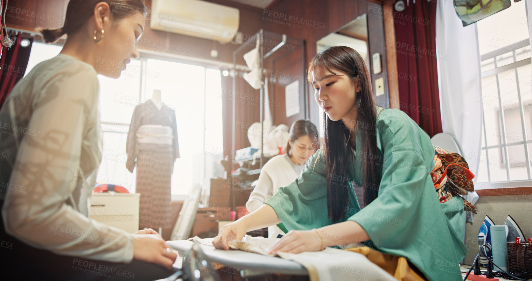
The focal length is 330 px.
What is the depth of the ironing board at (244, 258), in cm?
64.9
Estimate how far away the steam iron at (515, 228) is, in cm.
186.2
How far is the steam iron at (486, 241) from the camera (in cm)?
192.2
